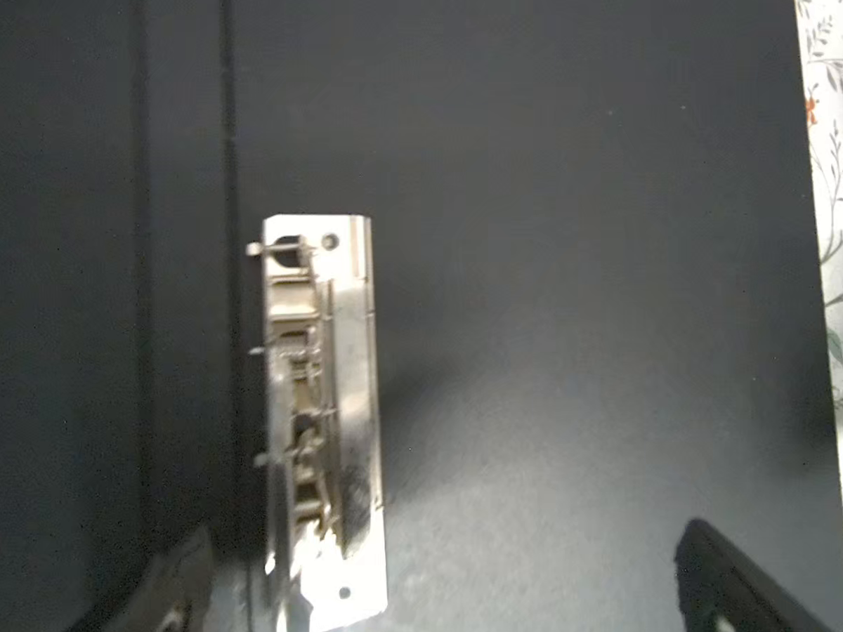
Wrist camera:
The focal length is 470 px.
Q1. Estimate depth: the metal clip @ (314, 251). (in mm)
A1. Roughly 129mm from the viewpoint.

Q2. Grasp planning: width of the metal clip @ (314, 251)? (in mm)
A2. Somewhere near 29mm.

